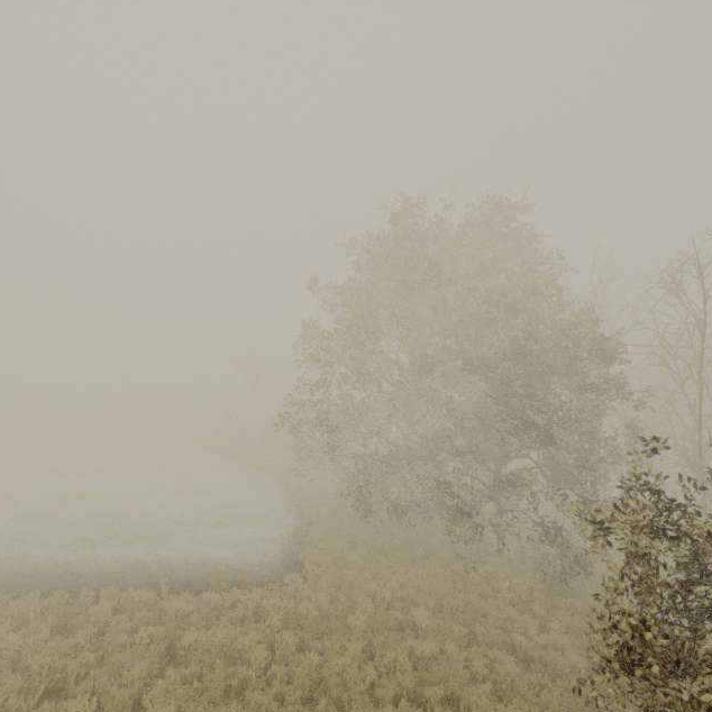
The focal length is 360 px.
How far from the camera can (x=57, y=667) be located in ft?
21.1

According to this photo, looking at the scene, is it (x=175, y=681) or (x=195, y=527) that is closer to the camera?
(x=175, y=681)

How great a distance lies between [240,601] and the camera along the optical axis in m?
9.88

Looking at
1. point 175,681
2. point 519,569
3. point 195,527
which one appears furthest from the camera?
point 195,527

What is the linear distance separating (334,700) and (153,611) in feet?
15.8

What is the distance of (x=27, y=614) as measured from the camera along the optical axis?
7931mm

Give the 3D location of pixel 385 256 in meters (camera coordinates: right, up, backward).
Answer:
(1.33, 4.39, -15.90)

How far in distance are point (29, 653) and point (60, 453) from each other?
86.5ft

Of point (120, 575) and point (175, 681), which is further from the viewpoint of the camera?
point (120, 575)

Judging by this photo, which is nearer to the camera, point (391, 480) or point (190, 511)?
point (190, 511)

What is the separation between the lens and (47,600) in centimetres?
824

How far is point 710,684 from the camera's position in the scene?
4.20 m

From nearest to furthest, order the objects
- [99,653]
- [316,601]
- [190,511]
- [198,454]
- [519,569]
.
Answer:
[99,653]
[316,601]
[519,569]
[190,511]
[198,454]

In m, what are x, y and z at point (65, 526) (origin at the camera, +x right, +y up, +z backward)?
(-11.23, -6.59, -13.89)

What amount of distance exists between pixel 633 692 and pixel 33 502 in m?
21.5

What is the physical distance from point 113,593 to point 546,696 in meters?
10.4

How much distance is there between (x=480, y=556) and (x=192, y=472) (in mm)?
20846

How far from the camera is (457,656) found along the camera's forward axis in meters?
8.54

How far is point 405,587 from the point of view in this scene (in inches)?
477

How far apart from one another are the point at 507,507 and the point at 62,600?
44.4ft

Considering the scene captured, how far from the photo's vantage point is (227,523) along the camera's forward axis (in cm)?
1650

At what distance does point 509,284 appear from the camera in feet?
56.6
